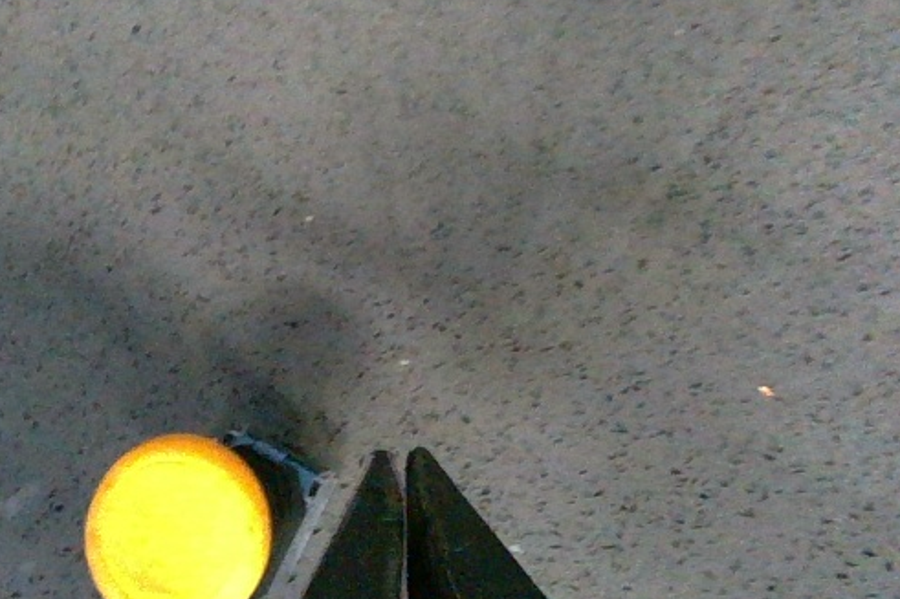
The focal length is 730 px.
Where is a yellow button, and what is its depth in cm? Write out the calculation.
Location: (178, 519)
Edge pixels: (85, 534), (270, 534)
Span in pixels = 270 - 85 = 185 px
Actual span ≈ 3.4 cm
Depth = focal length · actual span / span in pixels = 730 · 3.4 / 185 = 13.4 cm
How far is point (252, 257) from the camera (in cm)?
21.8
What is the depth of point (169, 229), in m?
0.224
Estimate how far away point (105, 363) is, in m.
0.219
